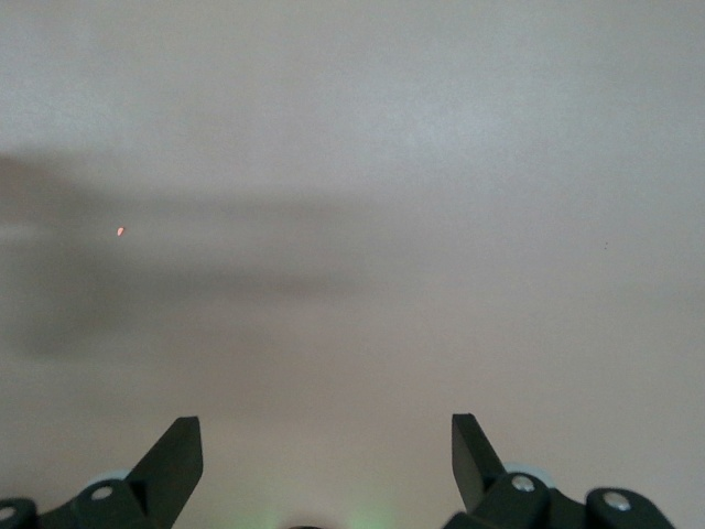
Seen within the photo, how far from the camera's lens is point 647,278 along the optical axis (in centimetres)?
57.1

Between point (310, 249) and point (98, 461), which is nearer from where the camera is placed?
point (310, 249)

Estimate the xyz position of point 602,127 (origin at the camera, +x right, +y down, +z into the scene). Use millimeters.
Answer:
(307, -173, 526)

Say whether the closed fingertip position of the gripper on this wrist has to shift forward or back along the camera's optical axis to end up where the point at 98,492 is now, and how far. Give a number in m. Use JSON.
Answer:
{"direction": "back", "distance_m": 0.060}

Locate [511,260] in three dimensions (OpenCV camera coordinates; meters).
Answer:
(0.210, -0.008, 0.571)

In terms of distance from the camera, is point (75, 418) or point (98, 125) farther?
point (75, 418)

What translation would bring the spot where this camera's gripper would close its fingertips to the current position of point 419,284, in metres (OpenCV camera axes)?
(0.098, -0.034, 0.420)

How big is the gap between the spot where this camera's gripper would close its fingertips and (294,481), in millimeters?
581

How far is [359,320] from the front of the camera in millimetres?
599

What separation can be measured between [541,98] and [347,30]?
0.251 m

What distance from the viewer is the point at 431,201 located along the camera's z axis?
0.556 metres

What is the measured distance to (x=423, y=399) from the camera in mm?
626

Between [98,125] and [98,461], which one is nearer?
[98,125]

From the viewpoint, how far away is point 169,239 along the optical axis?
1.905 ft

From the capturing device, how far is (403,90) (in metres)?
0.524

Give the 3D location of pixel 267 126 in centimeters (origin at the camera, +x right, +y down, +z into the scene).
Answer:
(-11.2, -17.8, 54.0)

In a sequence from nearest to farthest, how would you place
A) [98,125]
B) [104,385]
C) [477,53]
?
[477,53]
[98,125]
[104,385]

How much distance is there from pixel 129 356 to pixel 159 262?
0.155 meters

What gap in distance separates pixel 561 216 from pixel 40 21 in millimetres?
696

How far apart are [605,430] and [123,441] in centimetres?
73.5

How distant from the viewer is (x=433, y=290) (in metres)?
0.585

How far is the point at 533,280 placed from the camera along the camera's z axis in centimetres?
57.7

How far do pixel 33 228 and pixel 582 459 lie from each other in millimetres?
863

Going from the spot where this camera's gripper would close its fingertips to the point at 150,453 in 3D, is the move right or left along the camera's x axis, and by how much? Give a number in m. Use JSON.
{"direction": "left", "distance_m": 0.049}

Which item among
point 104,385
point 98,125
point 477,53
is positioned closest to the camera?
point 477,53

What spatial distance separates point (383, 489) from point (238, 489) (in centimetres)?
23.2

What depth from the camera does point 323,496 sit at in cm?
67.3
